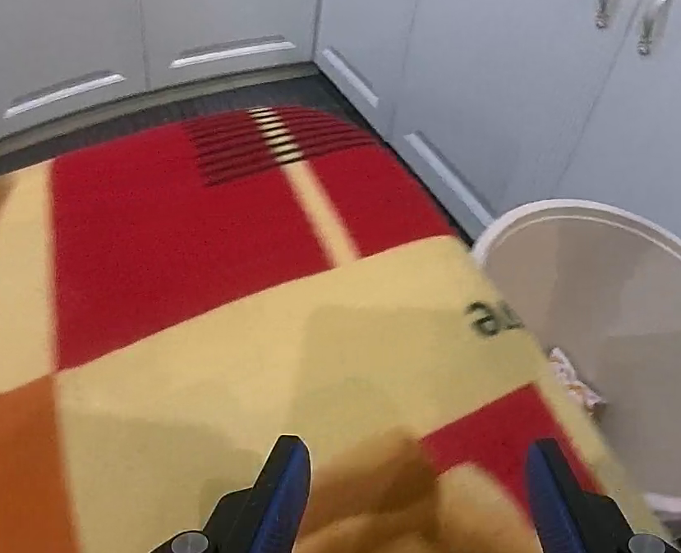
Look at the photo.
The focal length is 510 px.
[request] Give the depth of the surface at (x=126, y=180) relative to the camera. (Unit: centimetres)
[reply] 25.4 cm.
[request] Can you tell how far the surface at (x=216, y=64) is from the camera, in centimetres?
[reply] 125.1 cm.
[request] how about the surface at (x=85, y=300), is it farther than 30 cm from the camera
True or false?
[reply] False.
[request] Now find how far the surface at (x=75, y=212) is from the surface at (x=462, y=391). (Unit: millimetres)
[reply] 207 mm.
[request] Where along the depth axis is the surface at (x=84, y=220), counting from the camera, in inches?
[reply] 9.2 in.
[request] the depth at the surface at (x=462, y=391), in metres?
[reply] 0.184 m.
